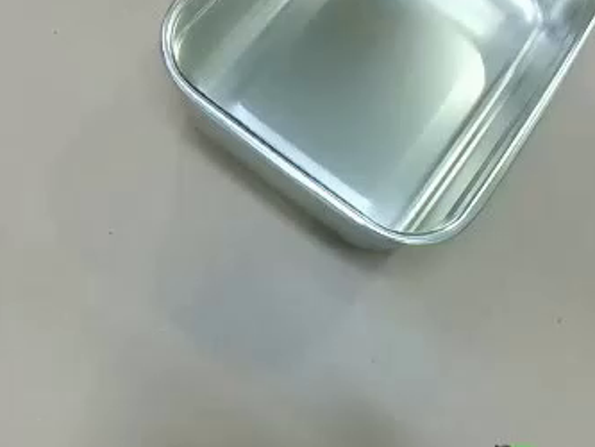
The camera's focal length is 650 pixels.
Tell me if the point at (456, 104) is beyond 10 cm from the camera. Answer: Yes.
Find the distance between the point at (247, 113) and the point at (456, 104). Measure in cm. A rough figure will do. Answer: 9
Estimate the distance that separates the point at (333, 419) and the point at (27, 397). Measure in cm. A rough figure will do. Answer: 12
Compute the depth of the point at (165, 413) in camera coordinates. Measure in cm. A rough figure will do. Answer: 24
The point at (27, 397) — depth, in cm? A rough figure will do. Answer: 23
